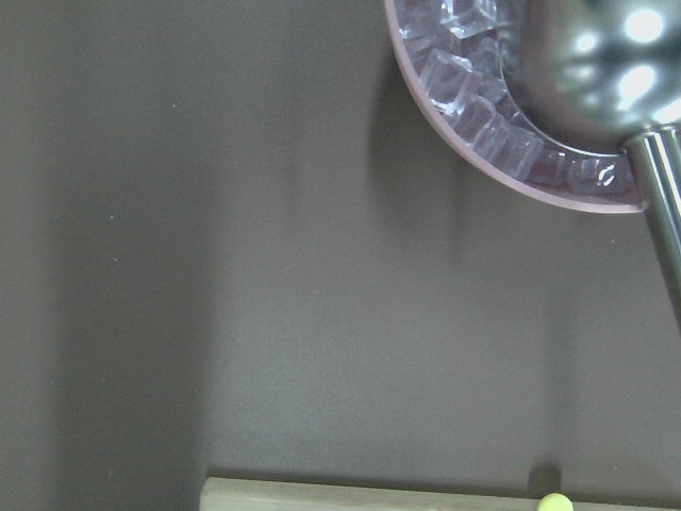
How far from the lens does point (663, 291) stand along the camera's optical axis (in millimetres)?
314

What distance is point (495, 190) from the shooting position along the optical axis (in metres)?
0.302

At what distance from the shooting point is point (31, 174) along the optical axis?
0.944ft

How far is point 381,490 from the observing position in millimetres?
315

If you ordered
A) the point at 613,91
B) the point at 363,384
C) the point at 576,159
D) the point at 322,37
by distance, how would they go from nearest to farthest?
1. the point at 613,91
2. the point at 576,159
3. the point at 322,37
4. the point at 363,384

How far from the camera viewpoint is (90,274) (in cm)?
29.5

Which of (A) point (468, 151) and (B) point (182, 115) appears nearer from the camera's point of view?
(A) point (468, 151)

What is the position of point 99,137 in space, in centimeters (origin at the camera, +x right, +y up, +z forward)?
(-14.2, 6.8, 28.8)

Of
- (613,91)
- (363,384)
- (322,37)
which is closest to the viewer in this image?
(613,91)

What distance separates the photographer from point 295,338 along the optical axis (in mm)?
305

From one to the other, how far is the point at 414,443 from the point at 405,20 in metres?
0.246

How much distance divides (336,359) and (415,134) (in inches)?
5.76

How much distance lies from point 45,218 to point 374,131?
20.2 cm

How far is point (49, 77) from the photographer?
283mm

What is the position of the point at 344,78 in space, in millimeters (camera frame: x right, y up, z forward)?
(1, 104, 291)

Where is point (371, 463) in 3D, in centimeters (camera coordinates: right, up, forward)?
(1.9, -13.5, 31.6)

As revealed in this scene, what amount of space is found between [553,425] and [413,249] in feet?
0.486

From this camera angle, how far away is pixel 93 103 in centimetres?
28.6

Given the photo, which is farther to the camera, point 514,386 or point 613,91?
point 514,386

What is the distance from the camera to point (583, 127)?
0.207m

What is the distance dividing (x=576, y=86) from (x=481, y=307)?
0.149 metres

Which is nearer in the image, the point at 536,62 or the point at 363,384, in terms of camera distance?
the point at 536,62

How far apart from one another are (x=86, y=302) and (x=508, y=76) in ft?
0.871
